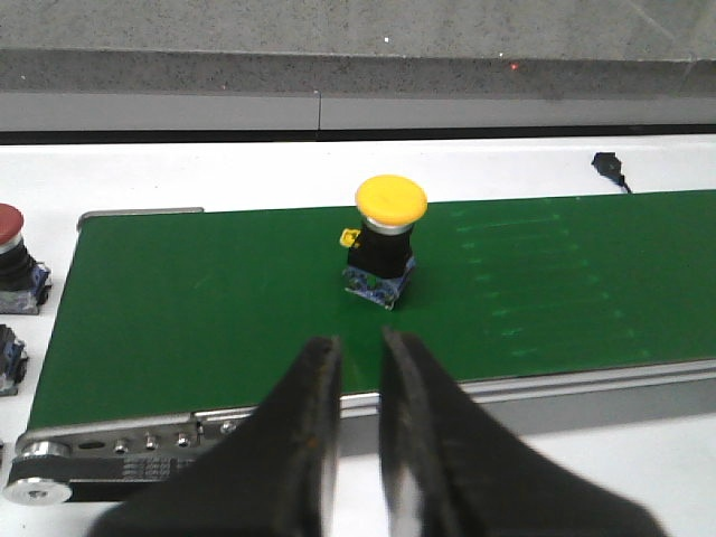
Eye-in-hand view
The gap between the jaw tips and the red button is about 32 cm.
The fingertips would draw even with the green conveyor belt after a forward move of 19 cm.
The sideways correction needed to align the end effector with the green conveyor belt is 10 cm to the left.
